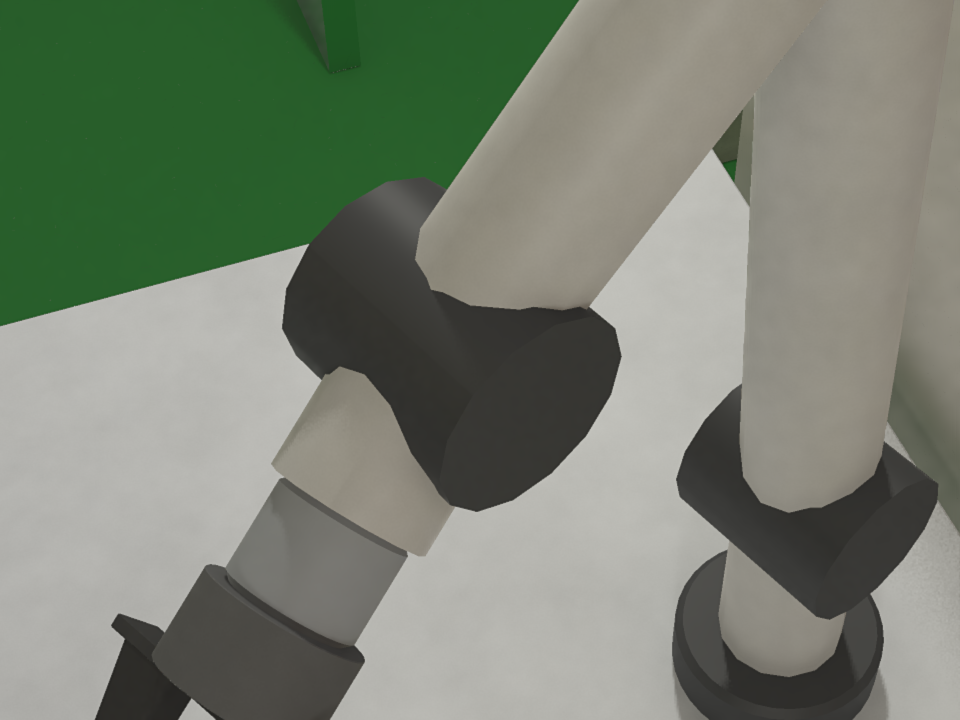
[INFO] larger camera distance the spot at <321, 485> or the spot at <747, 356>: The spot at <747, 356>.
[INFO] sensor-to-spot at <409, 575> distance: 100 cm.
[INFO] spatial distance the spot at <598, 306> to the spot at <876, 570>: 34 cm.
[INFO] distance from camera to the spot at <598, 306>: 112 cm.
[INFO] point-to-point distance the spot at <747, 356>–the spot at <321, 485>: 22 cm.
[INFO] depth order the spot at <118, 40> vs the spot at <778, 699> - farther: The spot at <118, 40>.
